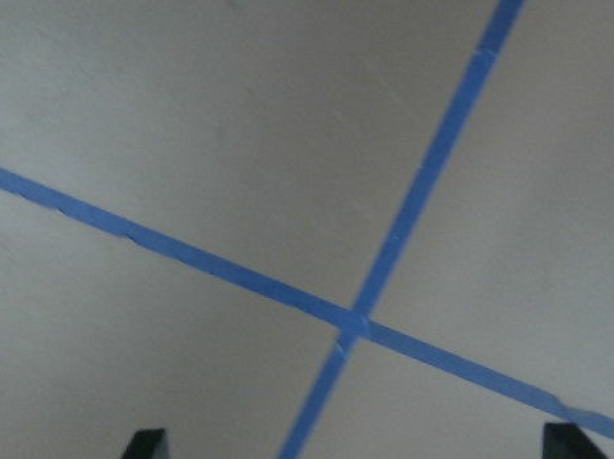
### What is the distance between the camera and pixel (523, 401)?
A) 13.7 centimetres
B) 2.8 centimetres
C) 30.0 centimetres
D) 6.2 centimetres
C)

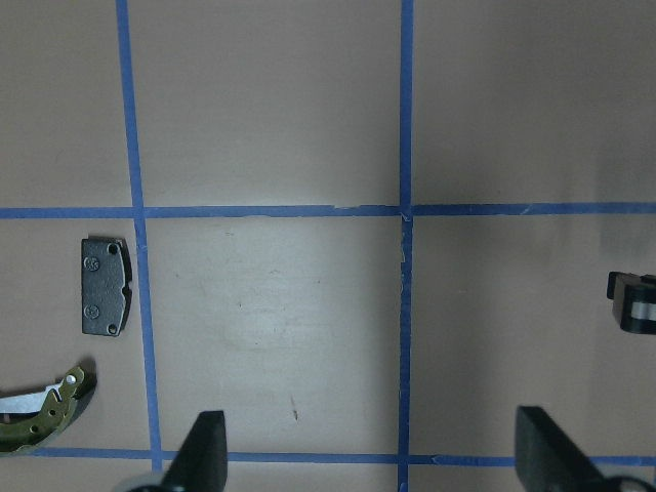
### What is the distance between the camera and pixel (593, 371)?
A) 43.7 centimetres
B) 20.5 centimetres
A)

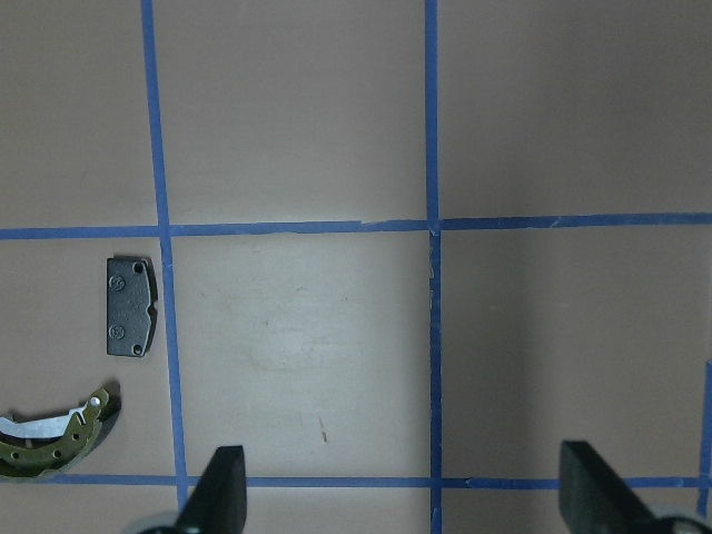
### What is the distance between the camera and pixel (235, 210)?
A) 67.1 centimetres
B) 45.3 centimetres
C) 30.6 centimetres
B)

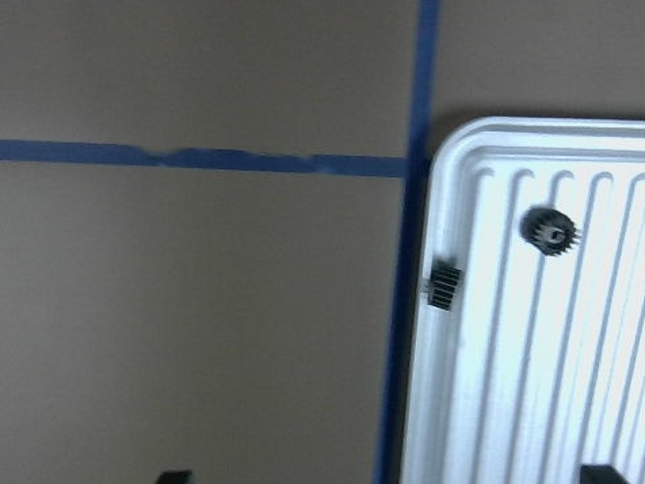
### What is the distance between the camera and pixel (464, 182)?
A) 30.8 centimetres
B) 54.0 centimetres
A)

